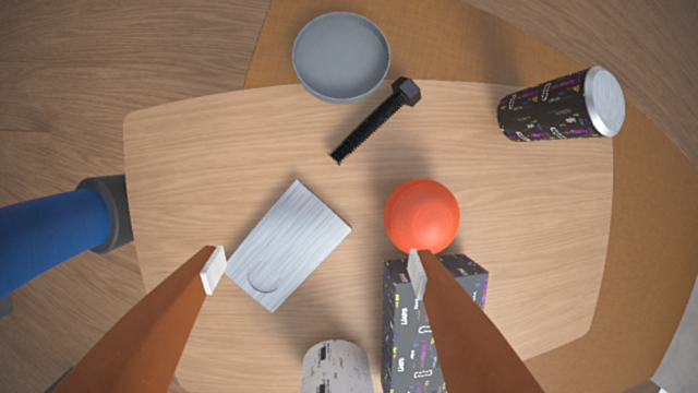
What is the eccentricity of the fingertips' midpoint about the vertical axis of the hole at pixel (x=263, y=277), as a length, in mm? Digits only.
93
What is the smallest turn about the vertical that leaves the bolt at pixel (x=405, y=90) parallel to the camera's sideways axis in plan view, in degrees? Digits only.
44
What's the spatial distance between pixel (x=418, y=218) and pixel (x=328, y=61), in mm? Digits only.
164
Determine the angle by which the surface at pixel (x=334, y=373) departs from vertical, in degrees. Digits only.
0
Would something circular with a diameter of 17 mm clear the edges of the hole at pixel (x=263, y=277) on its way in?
Yes
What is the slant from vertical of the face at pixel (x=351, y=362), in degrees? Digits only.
0
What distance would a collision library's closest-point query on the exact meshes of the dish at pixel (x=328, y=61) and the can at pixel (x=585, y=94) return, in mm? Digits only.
123
